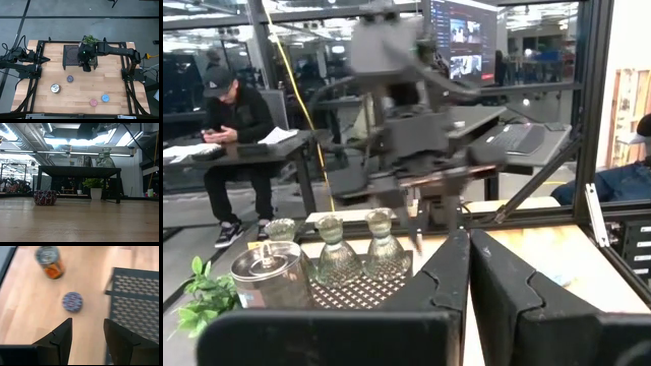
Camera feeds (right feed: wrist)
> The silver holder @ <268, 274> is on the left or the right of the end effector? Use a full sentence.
To line up with the silver holder @ <268, 274>, the gripper must shift left.
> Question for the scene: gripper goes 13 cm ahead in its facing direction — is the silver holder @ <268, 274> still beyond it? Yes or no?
yes
